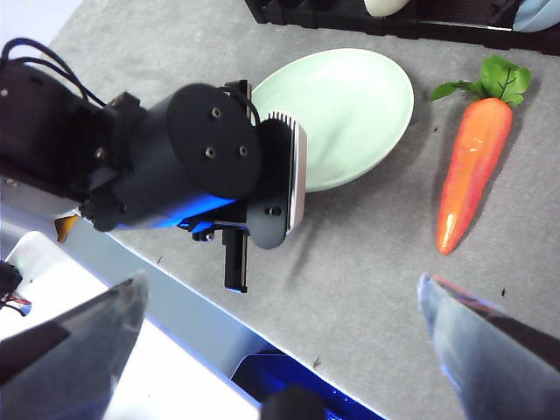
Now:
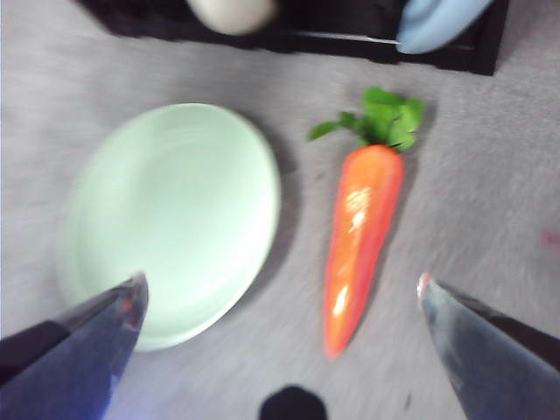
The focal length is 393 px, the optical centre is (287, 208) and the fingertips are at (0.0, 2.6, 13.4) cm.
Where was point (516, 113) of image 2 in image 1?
out of view
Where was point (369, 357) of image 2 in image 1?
[472, 260]
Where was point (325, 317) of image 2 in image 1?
[438, 225]
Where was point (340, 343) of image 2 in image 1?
[449, 246]
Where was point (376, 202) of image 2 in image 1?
[490, 139]
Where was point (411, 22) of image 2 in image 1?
[525, 14]
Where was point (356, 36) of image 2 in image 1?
[476, 25]
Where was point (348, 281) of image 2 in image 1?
[461, 197]
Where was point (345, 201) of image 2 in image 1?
[463, 138]
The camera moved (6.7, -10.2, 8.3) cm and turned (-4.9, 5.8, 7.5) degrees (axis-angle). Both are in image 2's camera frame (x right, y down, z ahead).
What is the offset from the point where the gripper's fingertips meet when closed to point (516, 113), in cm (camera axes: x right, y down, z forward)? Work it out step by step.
Same point in image 1: out of view, so can't triangulate
Estimated depth ≈ 27.3 cm
Right of the camera = (x - centre x) * depth / focal length = (516 - 287) * 27.3 / 393 = 15.9 cm
Down from the camera = (y - centre y) * depth / focal length = (113 - 208) * 27.3 / 393 = -6.6 cm
Offset = (right, down, depth) - fingertips = (15.9, -6.6, 27.3) - (0.0, 2.6, 13.4) = (15.9, -9.2, 13.9) cm
Between the fingers? no
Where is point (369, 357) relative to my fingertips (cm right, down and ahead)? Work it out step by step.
Same point in image 1: (472, 260)
Lens distortion: small
Corrected for the turn = (472, 260) rotated by (4.9, -5.8, -7.5) degrees = (428, 204)
Parallax in y = 204 - 357 = -153 px
Pixels from centre = 204 - 208 = -4 px
Depth = (focal length * move down - pixels from centre * move ahead) / parallax = (393 * (-10.2) - (-4) * 8.3) / (-153) = (-4008.6 - (-33.2)) / (-153) = -3975.4 / (-153) = 26.0 cm
Right of the camera = (x - centre x) * depth / focal length = (369 - 287) * 26.0 / 393 = 5.4 cm
Down from the camera = (y - centre y) * depth / focal length = (357 - 208) * 26.0 / 393 = 9.9 cm
Offset = (right, down, depth) - fingertips = (5.4, 9.9, 26.0) - (0.0, 2.6, 13.4) = (5.4, 7.3, 12.6) cm
Between the fingers? no
